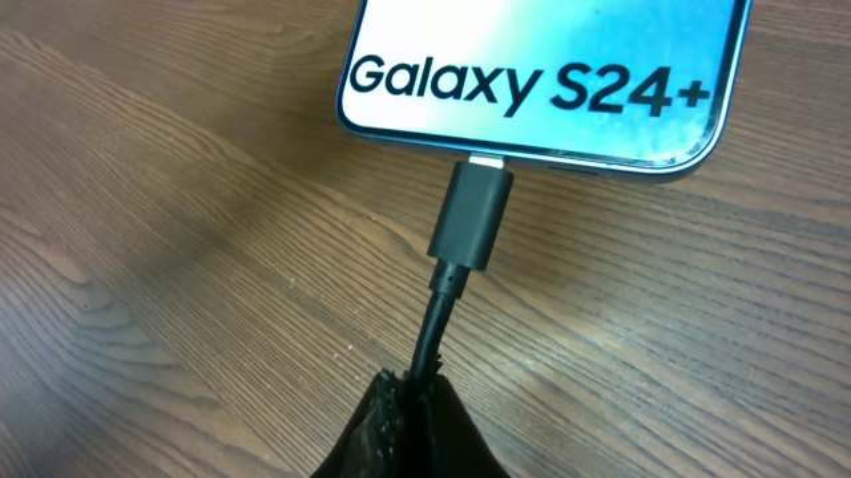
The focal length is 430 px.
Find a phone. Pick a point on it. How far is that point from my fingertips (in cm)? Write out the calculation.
Where the fingertips would meet: at (420, 395), depth ≈ 9.5 cm
Phone: at (580, 85), depth ≈ 7.8 cm
Ahead = object depth − fingertip depth = 7.8 − 9.5 = -1.7 cm
Right of the fingertips ≈ 2.9 cm
Down from the fingertips ≈ -6.2 cm
Distance = √(ahead² + right² + down²) = √((-1.7)² + 2.9² + (-6.2)²) = 7.1 cm
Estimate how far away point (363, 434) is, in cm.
6.6
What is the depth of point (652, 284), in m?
0.236
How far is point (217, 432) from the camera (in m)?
0.282
